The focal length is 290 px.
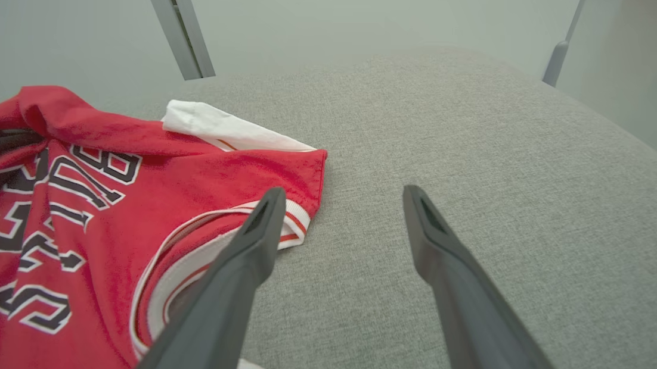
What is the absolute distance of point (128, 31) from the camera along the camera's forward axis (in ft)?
2.04

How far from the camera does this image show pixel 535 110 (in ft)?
0.98

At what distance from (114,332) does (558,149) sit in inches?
13.56

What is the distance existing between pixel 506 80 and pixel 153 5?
0.69 m

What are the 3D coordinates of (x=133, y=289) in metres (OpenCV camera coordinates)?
(-0.108, 0.059, 0.165)

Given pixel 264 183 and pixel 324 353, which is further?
pixel 264 183

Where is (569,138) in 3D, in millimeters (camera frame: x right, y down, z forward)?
(221, -42, 260)

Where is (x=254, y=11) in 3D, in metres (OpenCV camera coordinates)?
(-0.163, -0.386, 0.635)

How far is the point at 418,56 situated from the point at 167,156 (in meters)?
0.37

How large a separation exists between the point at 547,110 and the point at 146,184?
1.252ft

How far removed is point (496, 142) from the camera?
0.26m

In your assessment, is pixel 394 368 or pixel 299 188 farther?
pixel 299 188

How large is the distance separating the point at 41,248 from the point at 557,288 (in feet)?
1.04

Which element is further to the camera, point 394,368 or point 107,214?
point 107,214

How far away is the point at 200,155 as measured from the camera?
8.65 inches

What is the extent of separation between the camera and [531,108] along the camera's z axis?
0.990ft

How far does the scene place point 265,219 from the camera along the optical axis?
0.299ft

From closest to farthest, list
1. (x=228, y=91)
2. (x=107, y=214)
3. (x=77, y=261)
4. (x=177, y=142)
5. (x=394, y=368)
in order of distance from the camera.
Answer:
(x=394, y=368), (x=77, y=261), (x=107, y=214), (x=177, y=142), (x=228, y=91)

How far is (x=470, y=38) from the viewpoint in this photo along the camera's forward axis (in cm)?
75.5

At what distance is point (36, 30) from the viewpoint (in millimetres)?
586

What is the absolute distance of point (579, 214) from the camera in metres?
0.20

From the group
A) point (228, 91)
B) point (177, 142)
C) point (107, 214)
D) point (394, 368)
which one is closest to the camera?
point (394, 368)

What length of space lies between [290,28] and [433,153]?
56.8 cm
